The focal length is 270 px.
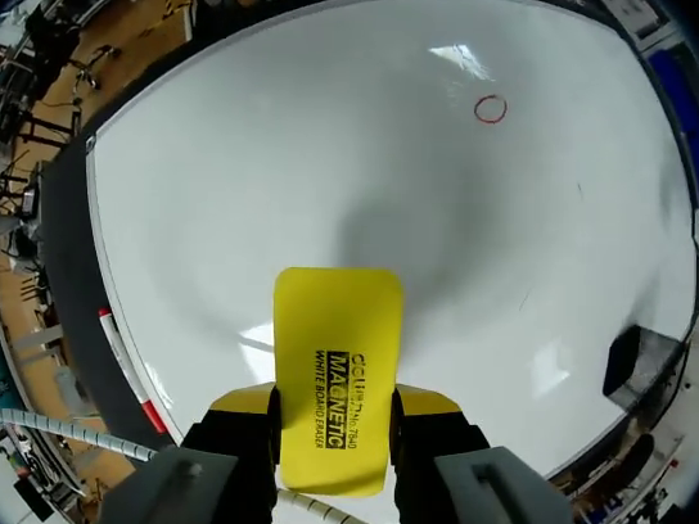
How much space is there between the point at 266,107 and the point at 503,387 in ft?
0.972

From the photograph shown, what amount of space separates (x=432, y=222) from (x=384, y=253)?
40mm

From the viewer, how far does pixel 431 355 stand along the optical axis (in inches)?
7.28

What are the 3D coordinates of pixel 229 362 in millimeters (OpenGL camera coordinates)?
(-94, -79, -188)

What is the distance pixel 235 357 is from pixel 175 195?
13.9 cm

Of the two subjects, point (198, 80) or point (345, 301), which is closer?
point (345, 301)

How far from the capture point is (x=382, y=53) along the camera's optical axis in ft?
0.562

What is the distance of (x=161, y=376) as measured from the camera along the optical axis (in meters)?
0.190

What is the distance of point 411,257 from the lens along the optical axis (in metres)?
0.181

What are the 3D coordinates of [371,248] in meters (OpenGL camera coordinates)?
(0.015, 0.009, -0.181)

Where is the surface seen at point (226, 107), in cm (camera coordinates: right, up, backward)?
(-9.7, 12.6, -17.6)

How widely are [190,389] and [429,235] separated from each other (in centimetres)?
23.4

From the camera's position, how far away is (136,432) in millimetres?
197

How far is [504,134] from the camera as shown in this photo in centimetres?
17.3

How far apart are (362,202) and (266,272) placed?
82 millimetres

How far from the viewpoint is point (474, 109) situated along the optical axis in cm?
17.3

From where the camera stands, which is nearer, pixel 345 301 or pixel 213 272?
pixel 345 301

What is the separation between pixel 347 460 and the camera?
87 millimetres

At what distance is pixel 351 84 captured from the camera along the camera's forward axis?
0.174 m

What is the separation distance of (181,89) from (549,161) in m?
0.331
